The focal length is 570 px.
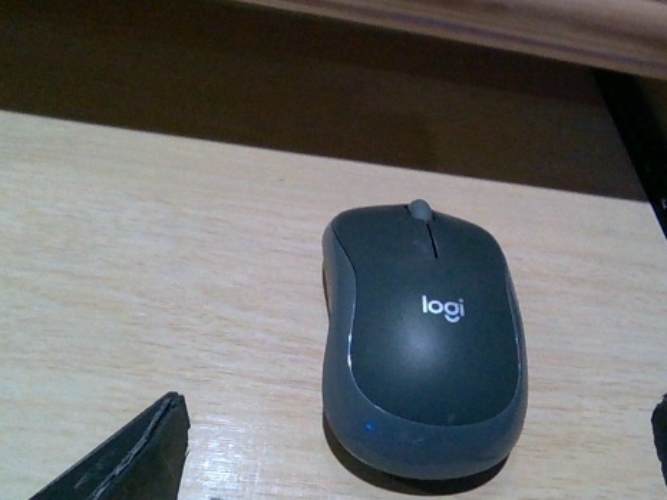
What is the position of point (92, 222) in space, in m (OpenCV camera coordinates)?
(-0.082, -0.009, 0.200)

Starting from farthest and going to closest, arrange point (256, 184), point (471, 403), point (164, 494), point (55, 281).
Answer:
point (256, 184) > point (55, 281) > point (471, 403) > point (164, 494)

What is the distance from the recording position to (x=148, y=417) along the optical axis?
0.091 m

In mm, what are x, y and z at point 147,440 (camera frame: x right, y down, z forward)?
(-28, 29, 85)

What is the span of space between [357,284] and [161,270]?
7.1cm

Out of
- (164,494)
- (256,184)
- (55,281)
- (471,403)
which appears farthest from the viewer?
(256,184)

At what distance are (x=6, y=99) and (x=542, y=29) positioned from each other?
0.673 ft

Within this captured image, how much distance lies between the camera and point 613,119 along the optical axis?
0.289 metres

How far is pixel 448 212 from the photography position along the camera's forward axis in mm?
226

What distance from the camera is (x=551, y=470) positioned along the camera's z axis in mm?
155

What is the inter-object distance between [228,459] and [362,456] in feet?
0.115

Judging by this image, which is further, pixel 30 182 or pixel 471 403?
pixel 30 182

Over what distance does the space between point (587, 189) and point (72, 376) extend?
21.5cm

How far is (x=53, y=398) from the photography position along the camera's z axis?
15.4 cm

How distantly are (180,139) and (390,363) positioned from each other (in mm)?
141

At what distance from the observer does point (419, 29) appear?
0.658 ft

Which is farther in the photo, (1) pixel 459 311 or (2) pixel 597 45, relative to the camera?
(2) pixel 597 45

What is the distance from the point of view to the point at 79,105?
0.792 feet

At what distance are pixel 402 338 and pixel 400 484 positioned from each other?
0.133 ft

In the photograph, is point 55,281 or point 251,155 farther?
point 251,155

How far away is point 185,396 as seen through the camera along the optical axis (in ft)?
0.521

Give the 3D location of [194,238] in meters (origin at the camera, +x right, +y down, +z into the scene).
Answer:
(-0.048, -0.004, 0.201)

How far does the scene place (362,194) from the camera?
227 mm
